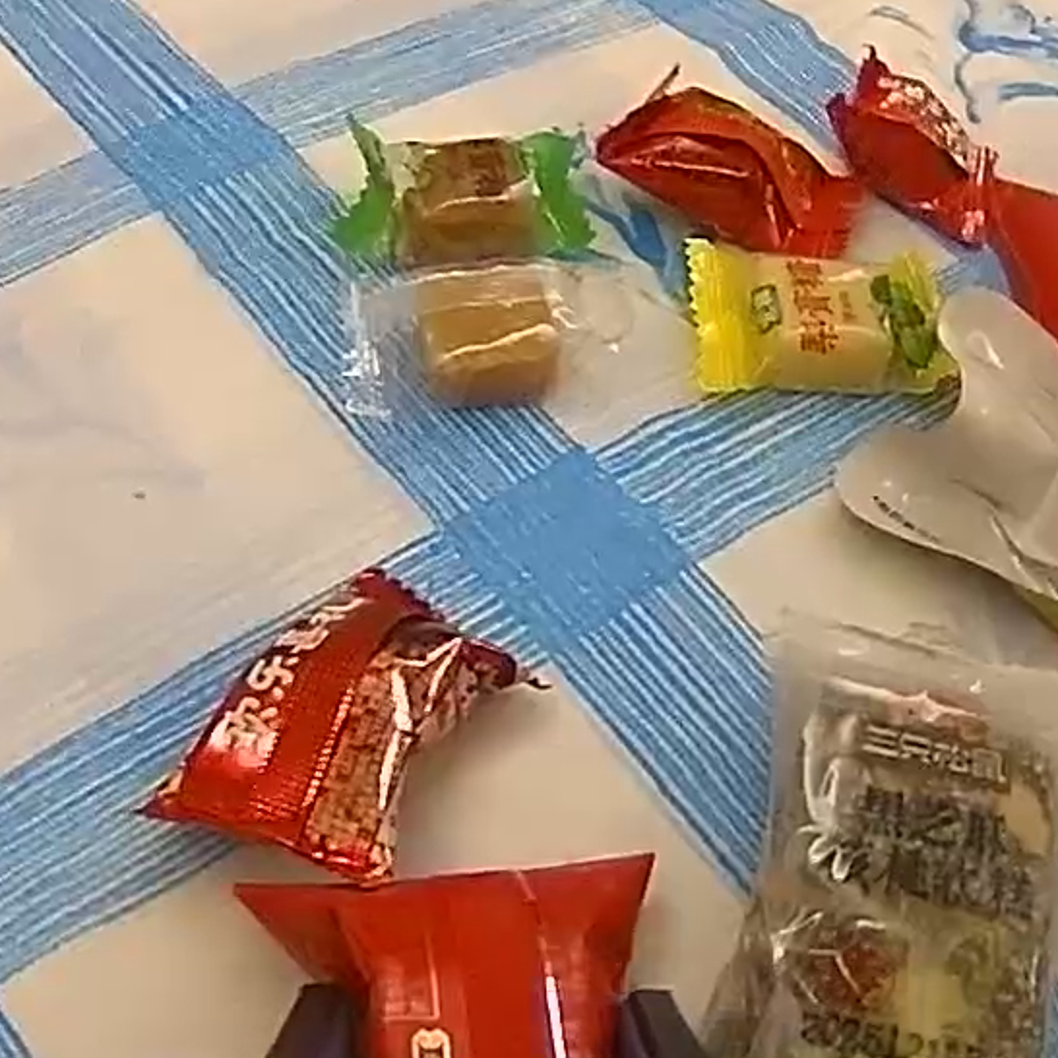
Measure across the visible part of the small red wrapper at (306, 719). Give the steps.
True span ≈ 2.6 cm
Edge pixels: (242, 674), (401, 785)
Span in pixels = √((401 − 242)² + (785 − 674)²) = 194 px
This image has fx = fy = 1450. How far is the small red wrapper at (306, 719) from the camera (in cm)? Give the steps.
Distance from the camera = focal length × true span / span in pixels = 1450 × 2.6 / 194 = 19.4 cm
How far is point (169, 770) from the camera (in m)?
0.19
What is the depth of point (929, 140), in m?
0.25
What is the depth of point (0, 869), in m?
0.18
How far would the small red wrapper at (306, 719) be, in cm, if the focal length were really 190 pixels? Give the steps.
Distance from the camera = focal length × true span / span in pixels = 190 × 2.6 / 194 = 2.5 cm
